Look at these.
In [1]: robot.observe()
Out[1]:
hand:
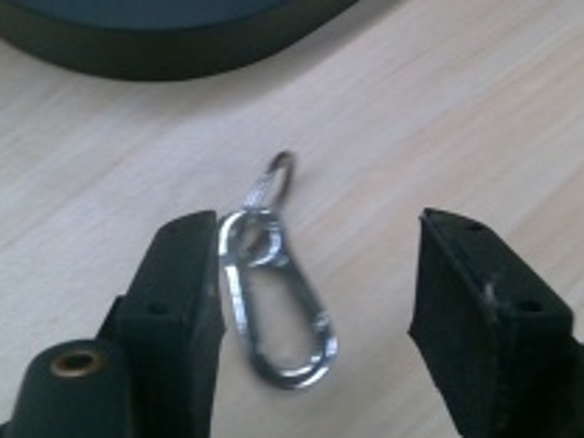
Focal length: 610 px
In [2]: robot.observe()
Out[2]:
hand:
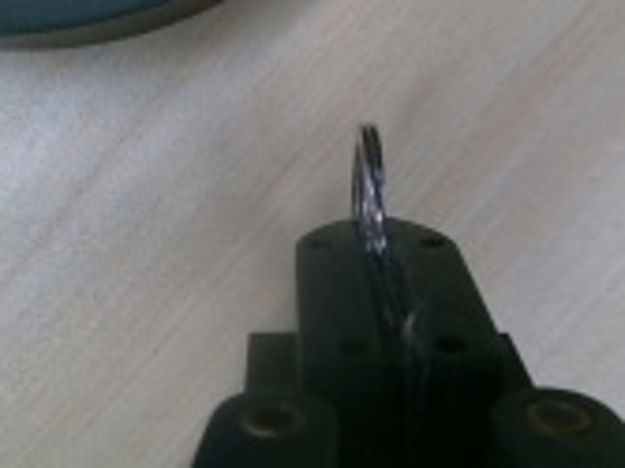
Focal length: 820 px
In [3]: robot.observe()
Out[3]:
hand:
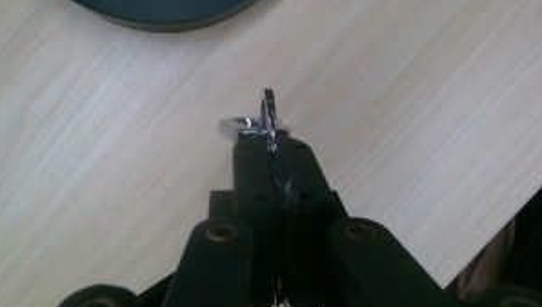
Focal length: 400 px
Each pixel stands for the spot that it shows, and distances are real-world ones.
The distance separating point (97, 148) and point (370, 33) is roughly 15.6 cm.
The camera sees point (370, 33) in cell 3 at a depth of 21.4 cm.
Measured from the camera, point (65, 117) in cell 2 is 13.8 cm away.
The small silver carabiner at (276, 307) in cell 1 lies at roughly 16.3 cm from the camera.
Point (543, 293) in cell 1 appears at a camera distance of 7.9 cm.
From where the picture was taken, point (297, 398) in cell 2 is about 7.6 cm away.
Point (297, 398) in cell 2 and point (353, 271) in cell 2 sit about 3.0 cm from each other.
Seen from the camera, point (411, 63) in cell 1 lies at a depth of 18.5 cm.
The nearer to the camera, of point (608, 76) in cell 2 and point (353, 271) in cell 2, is point (353, 271) in cell 2.
